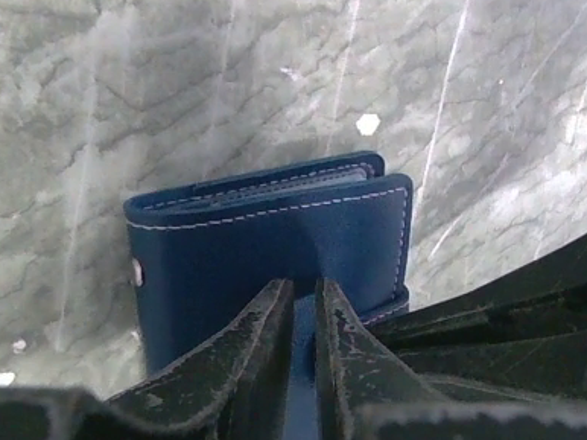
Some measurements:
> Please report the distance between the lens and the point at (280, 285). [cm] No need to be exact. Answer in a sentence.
The distance between the camera and the point at (280, 285) comes out to 14 cm.
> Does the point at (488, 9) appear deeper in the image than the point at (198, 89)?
yep
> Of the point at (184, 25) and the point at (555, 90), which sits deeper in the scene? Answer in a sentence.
Comparing the point at (184, 25) with the point at (555, 90), the object at greater depth is the point at (555, 90).
